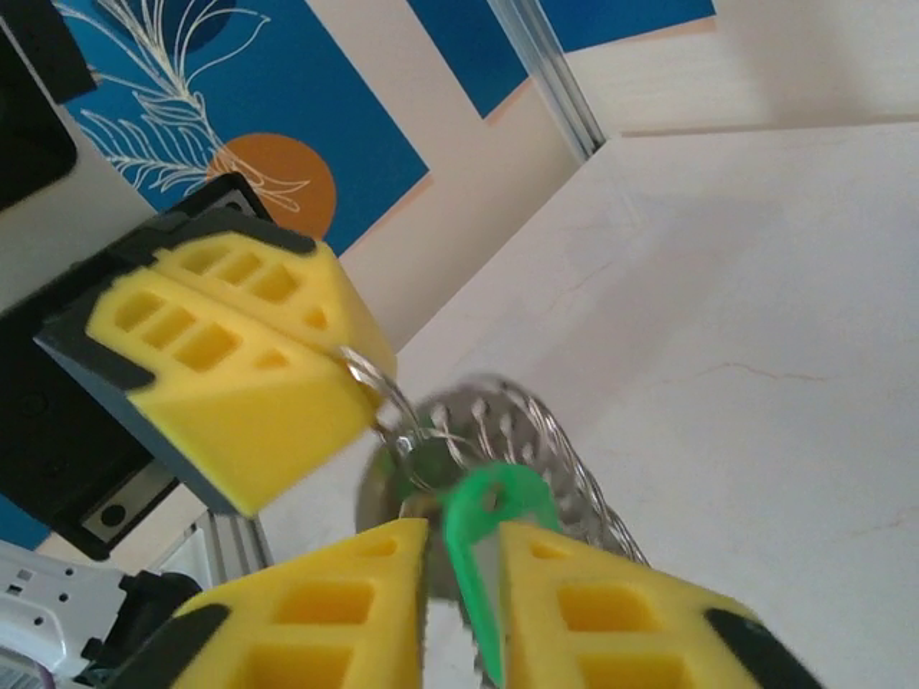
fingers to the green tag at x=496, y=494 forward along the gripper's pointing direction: 0.01 metres
